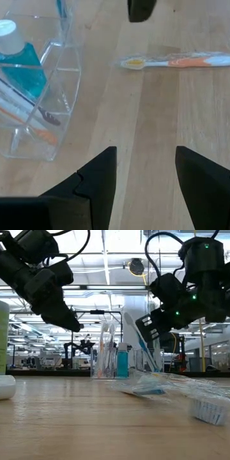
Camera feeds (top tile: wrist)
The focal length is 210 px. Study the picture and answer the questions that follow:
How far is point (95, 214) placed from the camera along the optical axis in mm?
65

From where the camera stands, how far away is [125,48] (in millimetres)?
304

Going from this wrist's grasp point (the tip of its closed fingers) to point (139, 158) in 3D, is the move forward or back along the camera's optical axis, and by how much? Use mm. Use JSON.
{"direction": "forward", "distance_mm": 109}

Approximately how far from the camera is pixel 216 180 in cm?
6.6

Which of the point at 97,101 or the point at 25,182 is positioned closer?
the point at 25,182

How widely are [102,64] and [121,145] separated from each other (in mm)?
122

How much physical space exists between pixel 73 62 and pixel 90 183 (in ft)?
0.81

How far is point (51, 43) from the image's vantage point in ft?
1.02

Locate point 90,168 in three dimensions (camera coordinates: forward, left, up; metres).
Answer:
(0.078, 0.009, -0.020)

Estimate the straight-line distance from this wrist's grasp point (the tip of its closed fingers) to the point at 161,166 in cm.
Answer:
11.4

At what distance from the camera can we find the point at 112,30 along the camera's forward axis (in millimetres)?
325

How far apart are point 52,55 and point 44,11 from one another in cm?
10.8

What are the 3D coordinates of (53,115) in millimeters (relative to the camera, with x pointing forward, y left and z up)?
(245, 71, -1)

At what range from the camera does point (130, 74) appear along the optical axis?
0.28 metres

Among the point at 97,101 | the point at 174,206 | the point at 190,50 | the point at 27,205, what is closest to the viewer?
the point at 27,205

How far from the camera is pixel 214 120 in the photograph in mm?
240

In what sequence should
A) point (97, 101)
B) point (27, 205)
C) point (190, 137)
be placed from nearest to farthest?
point (27, 205) → point (190, 137) → point (97, 101)

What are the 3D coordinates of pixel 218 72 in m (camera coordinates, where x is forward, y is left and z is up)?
(0.280, -0.145, 0.060)

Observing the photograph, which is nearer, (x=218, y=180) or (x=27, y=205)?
(x=27, y=205)

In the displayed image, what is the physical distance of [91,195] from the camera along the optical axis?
0.06 meters

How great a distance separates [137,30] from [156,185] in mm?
235

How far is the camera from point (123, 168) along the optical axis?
0.696 ft

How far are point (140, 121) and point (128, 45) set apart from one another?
0.13 metres

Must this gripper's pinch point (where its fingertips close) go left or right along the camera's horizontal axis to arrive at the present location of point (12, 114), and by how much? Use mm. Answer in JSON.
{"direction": "left", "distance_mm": 105}

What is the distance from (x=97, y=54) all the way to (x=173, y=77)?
0.11 meters

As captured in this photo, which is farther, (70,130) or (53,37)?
(53,37)

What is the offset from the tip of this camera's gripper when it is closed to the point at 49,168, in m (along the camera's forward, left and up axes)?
(0.105, 0.082, -0.035)
